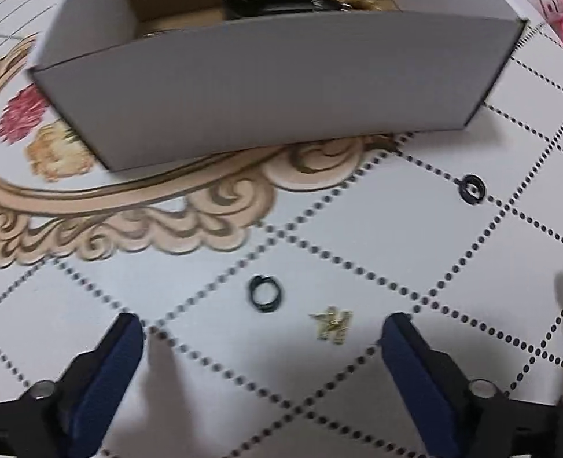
Point (513, 21) sits 9 cm from the camera.
Point (211, 222) has a depth from the camera of 14 cm.
The z-distance from the camera to point (12, 47) is 19 cm.
The distance from the camera to point (482, 376) is 11 cm.
Seen from the camera, point (430, 84) lies at a depth of 12 cm.
Point (187, 79) appears at a camera distance of 11 cm.
The real-world distance between point (12, 47) and point (482, 376) is approximately 36 cm.
